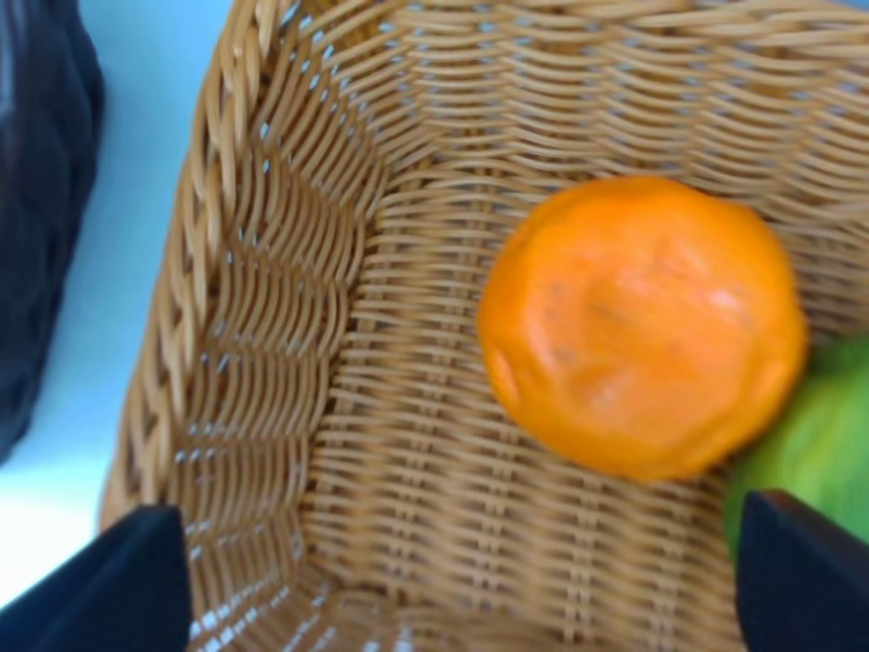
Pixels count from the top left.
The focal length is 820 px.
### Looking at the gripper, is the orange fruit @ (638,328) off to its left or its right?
right

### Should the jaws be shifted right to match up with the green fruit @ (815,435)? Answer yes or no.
yes

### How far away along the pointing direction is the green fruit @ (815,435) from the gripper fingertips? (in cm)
roughly 5.7 cm

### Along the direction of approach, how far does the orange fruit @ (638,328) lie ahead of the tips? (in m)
roughly 0.063 m

